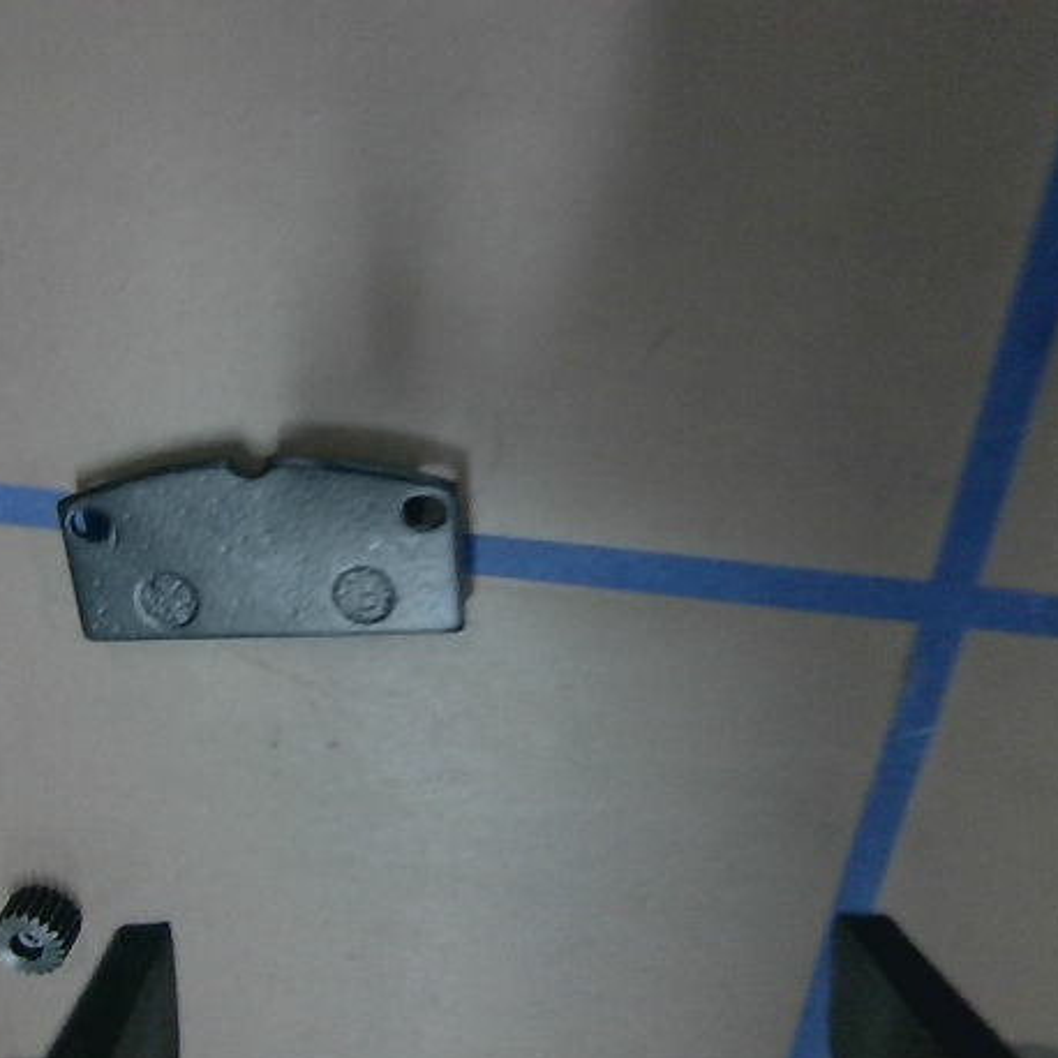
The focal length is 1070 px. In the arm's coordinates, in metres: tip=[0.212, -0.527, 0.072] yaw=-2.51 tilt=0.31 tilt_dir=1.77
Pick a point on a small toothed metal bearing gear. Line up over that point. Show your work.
Small toothed metal bearing gear: pixel (33, 934)
Where the gripper would land: (521, 654)
Offset right in the picture ≈ -0.127 m
Offset up in the picture ≈ -0.084 m
Picture right, in the arm's axes = (cos(yaw), sin(yaw)) = (cos(-2.51), sin(-2.51)) = (-0.807, -0.590)
Picture up, in the arm's axes = (-sin(yaw), cos(yaw)) = (0.590, -0.807)
Move = offset right · picture right + offset up · picture up = -0.127 · (-0.807, -0.590) + (-0.084) · (0.590, -0.807) = (0.053, 0.143) m
Goal = tip + move = (0.212, -0.527) + (0.053, 0.143) = (0.265, -0.384) m
Distance to move = √(0.053² + 0.143²) = 0.153 m
Lined up already (within 0.02 m)? 0.153 ≥ 0.02, so no
